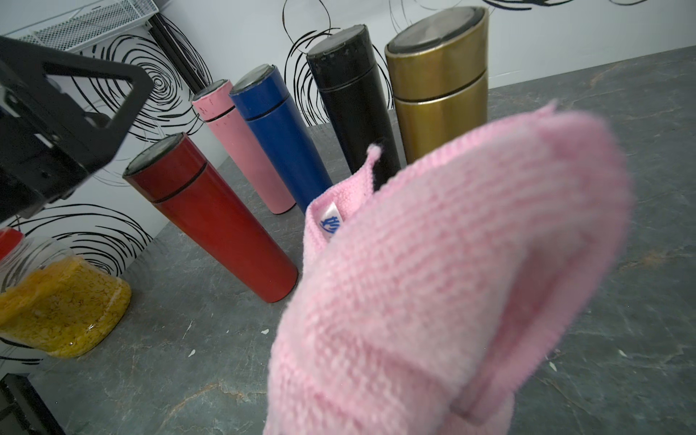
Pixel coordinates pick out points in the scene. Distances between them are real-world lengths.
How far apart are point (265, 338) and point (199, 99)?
0.312 m

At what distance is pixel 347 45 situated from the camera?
0.690ft

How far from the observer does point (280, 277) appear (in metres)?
0.325

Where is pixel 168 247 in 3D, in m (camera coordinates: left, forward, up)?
(0.395, 0.559, -0.066)

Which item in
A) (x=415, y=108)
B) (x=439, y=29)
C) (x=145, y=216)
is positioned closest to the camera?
(x=439, y=29)

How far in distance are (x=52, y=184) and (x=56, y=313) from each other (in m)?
0.404

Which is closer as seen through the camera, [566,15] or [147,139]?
[566,15]

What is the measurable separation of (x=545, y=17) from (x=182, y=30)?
2.846ft

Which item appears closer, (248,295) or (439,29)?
(439,29)

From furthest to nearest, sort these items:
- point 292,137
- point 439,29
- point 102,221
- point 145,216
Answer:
1. point 145,216
2. point 102,221
3. point 292,137
4. point 439,29

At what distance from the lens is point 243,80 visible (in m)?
0.277

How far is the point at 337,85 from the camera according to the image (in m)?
0.230

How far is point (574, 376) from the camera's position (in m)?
0.189

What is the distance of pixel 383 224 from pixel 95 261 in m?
0.792

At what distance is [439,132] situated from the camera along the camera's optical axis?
0.173 m

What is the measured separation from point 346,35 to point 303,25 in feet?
1.479

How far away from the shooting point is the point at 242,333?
0.332 meters

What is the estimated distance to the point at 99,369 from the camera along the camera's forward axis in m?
0.391

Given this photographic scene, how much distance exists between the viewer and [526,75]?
1.575ft

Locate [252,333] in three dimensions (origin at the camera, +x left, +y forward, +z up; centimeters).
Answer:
(11.7, 32.5, -14.5)

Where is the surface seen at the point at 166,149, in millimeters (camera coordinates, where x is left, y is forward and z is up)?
(150, 209, 54)

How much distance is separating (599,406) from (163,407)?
0.439 metres

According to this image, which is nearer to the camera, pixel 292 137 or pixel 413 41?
pixel 413 41
